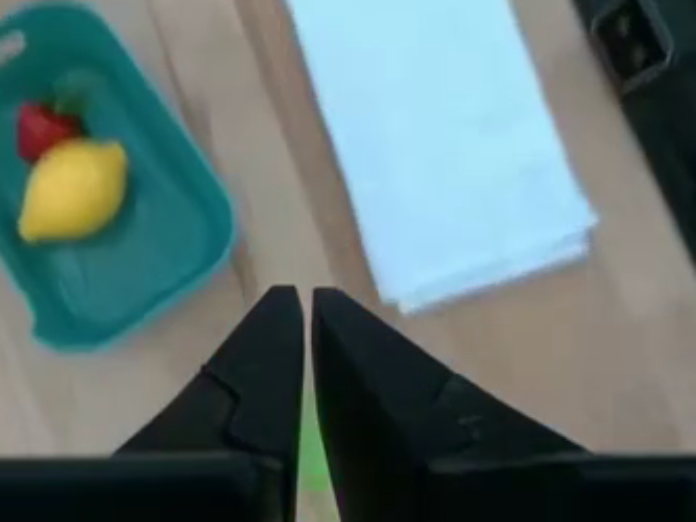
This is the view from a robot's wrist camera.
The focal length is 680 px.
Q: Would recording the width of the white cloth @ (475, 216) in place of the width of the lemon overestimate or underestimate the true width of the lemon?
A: overestimate
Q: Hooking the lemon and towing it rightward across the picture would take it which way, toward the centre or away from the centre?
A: toward the centre
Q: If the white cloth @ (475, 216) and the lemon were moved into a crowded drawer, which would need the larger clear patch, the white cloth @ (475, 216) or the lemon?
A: the white cloth
